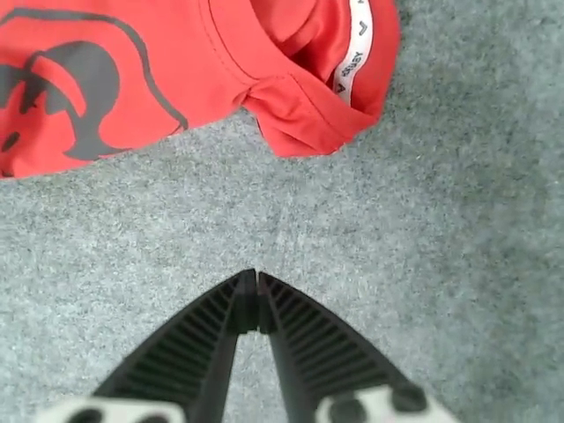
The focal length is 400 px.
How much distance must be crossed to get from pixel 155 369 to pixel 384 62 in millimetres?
164

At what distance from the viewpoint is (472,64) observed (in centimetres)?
21.3

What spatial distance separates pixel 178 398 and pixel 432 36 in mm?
210

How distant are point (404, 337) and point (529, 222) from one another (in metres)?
0.097

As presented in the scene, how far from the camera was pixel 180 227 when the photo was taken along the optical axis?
23.6 cm

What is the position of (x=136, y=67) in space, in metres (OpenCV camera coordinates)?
(-0.063, -0.064, 0.176)

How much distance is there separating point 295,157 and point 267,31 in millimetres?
79

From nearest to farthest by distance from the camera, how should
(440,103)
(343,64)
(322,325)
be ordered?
1. (322,325)
2. (343,64)
3. (440,103)

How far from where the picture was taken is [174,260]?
23.9 cm

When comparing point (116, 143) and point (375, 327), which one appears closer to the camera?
point (116, 143)

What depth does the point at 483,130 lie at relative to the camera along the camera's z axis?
218 millimetres

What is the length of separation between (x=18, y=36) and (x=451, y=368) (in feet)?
0.926

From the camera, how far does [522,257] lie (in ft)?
0.755

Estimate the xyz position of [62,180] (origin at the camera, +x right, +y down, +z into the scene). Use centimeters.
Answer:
(-12.8, -1.9, 23.4)

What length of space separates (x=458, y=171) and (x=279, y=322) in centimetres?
16.2

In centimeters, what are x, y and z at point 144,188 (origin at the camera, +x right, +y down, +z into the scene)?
(-7.9, -1.4, 23.2)

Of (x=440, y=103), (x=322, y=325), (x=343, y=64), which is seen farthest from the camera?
(x=440, y=103)

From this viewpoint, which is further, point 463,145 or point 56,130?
point 463,145

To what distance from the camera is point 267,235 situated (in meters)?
0.234

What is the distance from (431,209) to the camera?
0.745ft

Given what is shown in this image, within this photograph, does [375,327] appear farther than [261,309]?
Yes

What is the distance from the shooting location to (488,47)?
211mm

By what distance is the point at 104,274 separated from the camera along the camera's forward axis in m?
0.243
